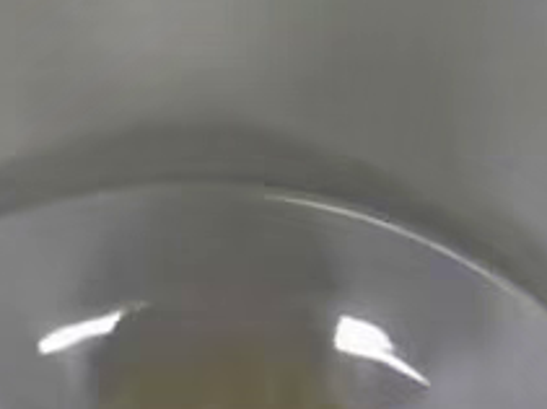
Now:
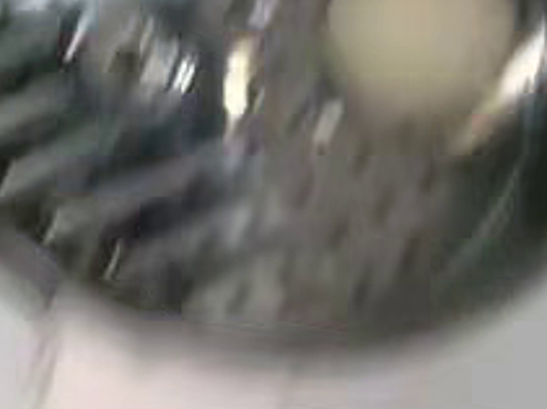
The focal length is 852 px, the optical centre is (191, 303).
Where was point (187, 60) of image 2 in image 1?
out of view
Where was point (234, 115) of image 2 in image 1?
out of view
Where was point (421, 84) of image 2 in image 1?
out of view
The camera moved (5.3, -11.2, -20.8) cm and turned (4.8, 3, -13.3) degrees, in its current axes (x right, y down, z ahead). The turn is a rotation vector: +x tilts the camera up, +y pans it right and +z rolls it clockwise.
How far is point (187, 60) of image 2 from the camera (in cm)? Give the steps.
Match in image 1: out of view, so can't triangulate
Depth ≈ 34.0 cm
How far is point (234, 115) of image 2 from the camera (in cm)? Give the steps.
Match in image 1: out of view, so can't triangulate
Depth ≈ 34.4 cm
